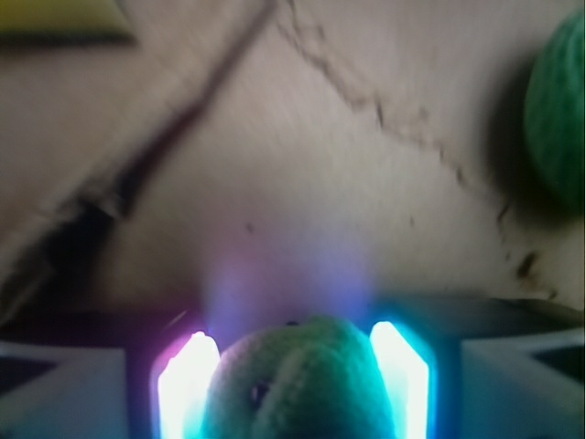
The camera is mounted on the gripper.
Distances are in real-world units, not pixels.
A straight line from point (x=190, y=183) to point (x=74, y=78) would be 33 mm long.
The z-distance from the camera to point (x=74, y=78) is 59 mm.
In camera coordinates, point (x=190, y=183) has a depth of 62 mm.
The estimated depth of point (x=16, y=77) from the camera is 59 mm.
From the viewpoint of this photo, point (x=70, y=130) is 60 mm away.
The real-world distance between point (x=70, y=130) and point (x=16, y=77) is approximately 19 mm.
